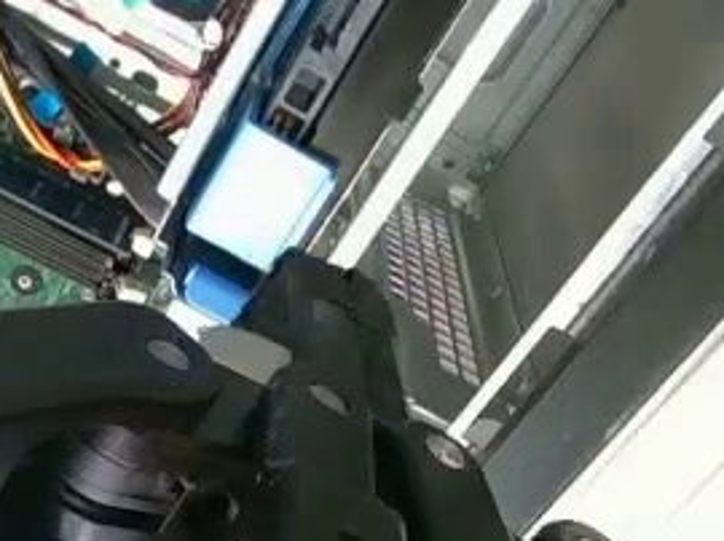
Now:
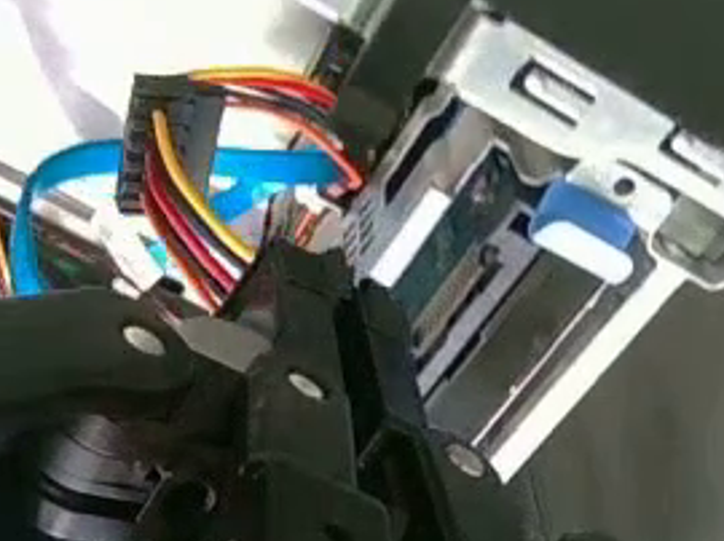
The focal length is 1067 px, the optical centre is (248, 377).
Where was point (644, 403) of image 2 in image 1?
[606, 141]
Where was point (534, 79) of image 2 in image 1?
out of view
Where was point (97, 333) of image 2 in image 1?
on the gripper
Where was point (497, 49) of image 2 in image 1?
out of view
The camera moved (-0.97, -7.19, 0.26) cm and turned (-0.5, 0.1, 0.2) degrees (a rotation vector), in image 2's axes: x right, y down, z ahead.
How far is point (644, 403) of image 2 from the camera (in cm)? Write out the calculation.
In image 1: (606, 141)
Lens distortion: small
Without the rotation = (606, 141) rotated by (0.5, -0.1, -0.2) degrees = (604, 130)
Shift in y = 130 - 403 = -273 px
Pixels from centre = 130 - 377 = -247 px
Depth = (focal length * move down - pixels from centre * move ahead) / shift = (1067 * (-7.19) - (-247) * 0.26) / (-273) = (-7671.73 - (-64.22)) / (-273) = -7607.51 / (-273) = 27.9 cm
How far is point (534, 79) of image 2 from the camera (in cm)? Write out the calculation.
In image 1: out of view, so can't triangulate
Depth ~ 14.7 cm
